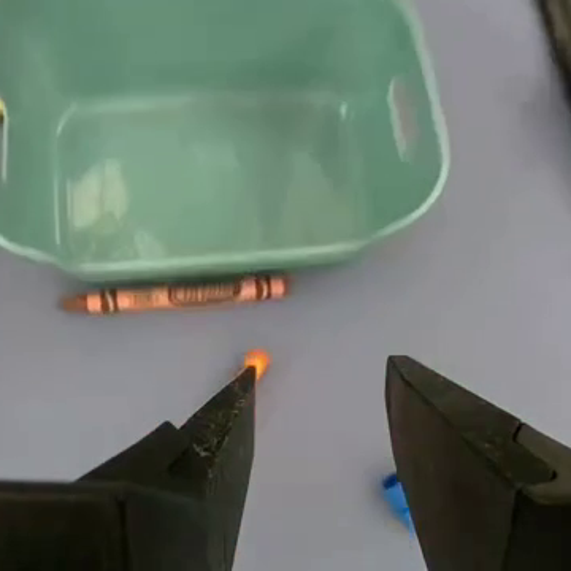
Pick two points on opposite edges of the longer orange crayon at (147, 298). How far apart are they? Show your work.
Actual size ≈ 9.1 cm
Opposite edges: (62, 306), (290, 285)
Size in pixels = sqrt((290 - 62)^2 + (306 - 285)^2) = 229 px
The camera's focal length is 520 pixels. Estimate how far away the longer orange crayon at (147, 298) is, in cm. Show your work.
Distance from the camera = focal length * actual size / size in pixels = 520 * 9.1 / 229 = 20.7 cm
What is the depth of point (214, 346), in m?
0.208
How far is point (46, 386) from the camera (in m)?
0.198
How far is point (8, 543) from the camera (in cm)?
3.7
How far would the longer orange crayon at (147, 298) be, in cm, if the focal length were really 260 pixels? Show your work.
Distance from the camera = focal length * actual size / size in pixels = 260 * 9.1 / 229 = 10.3 cm
